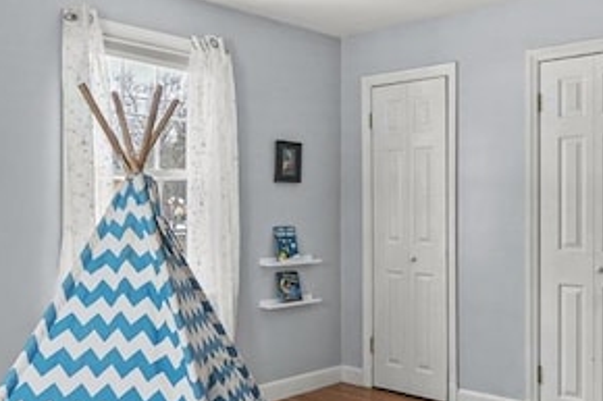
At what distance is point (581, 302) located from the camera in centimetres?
371

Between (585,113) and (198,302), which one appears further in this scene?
(585,113)

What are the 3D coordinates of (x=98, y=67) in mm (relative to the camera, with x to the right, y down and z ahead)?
(-969, -643, 3668)

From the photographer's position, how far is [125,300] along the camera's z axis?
90.2 inches

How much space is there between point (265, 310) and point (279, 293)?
0.15 m

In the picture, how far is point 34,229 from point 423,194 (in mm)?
2245

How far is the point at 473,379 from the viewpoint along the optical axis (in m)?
4.21

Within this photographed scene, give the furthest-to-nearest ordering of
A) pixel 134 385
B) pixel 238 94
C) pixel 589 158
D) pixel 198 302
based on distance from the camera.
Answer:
pixel 238 94 → pixel 589 158 → pixel 198 302 → pixel 134 385

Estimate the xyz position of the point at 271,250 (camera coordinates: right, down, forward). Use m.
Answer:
(-0.18, 0.32, 4.58)

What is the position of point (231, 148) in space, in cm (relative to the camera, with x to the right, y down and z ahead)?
(-39, -30, 423)

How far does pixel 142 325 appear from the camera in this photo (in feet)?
7.42

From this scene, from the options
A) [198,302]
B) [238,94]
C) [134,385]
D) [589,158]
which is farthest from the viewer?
[238,94]

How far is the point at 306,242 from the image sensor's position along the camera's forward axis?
4.77m

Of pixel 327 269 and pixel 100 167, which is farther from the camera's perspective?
pixel 327 269

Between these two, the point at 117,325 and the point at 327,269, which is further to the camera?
the point at 327,269

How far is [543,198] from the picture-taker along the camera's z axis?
387cm

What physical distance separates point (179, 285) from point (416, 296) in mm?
2228

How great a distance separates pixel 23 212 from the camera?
11.3ft

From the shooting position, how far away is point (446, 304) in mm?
4354

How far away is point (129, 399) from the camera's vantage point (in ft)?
7.09

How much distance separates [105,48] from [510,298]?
101 inches

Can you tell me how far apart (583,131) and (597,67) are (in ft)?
1.13

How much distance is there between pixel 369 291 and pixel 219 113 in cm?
157
